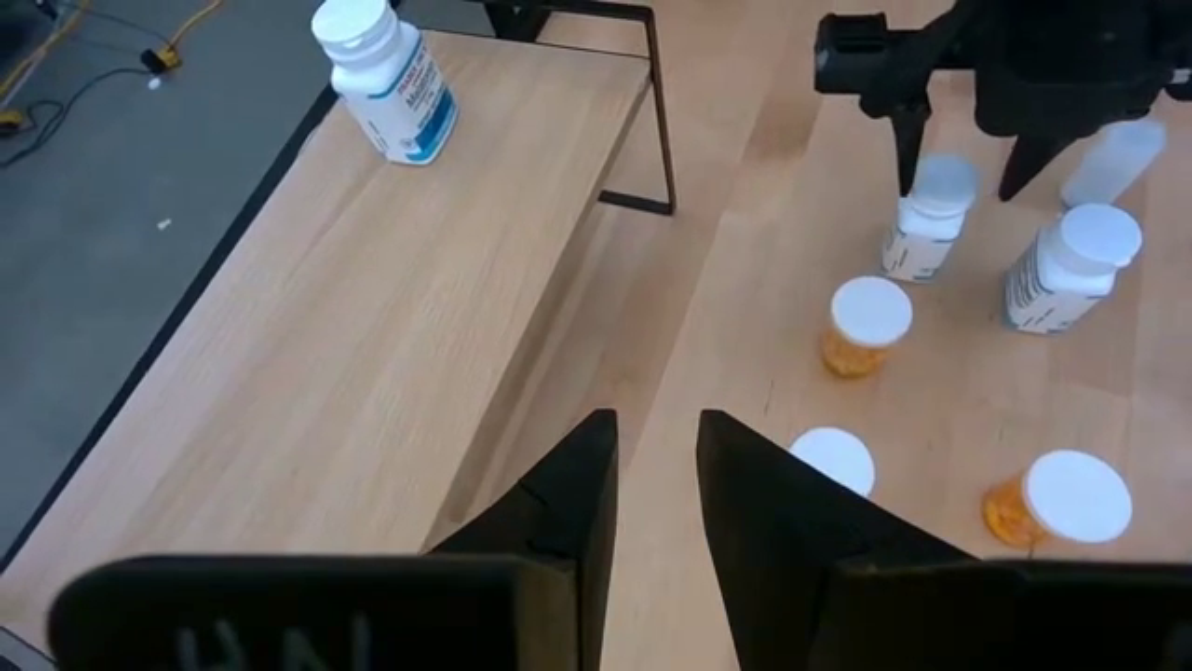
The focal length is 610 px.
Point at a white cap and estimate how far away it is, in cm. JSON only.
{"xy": [1073, 487], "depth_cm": 29.9}
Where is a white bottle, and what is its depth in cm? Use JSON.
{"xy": [386, 77], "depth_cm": 31.2}
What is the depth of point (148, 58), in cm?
207.1
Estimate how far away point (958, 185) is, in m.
0.364
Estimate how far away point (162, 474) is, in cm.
29.2
